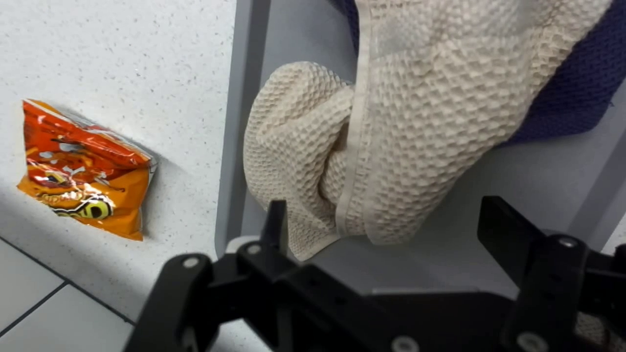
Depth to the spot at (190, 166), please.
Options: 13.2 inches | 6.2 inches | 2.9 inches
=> 13.2 inches
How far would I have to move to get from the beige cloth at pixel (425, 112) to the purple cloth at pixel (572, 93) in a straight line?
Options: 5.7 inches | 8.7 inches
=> 5.7 inches
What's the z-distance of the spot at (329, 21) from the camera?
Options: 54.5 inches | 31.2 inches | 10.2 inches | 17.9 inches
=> 10.2 inches
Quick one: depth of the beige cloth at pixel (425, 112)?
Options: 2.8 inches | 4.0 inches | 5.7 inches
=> 5.7 inches
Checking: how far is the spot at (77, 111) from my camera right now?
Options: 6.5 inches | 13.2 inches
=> 13.2 inches
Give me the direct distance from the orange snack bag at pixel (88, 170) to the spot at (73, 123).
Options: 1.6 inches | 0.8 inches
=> 1.6 inches
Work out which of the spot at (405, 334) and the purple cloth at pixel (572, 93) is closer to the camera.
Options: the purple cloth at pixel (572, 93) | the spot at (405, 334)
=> the spot at (405, 334)
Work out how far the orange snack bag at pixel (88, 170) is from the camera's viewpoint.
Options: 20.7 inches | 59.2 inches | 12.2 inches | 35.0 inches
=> 12.2 inches
